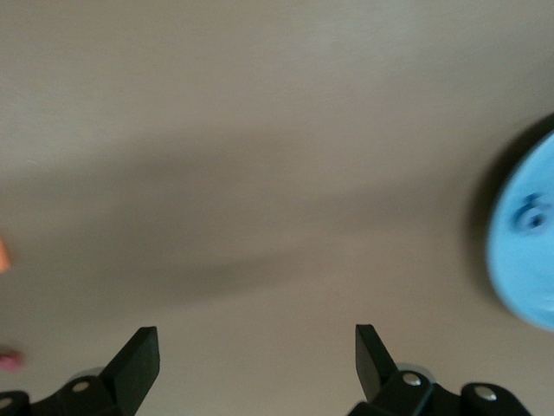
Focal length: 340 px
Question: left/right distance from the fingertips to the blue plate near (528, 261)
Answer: 22.4 cm to the right.

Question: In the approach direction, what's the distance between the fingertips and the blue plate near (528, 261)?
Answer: ~11.7 cm.

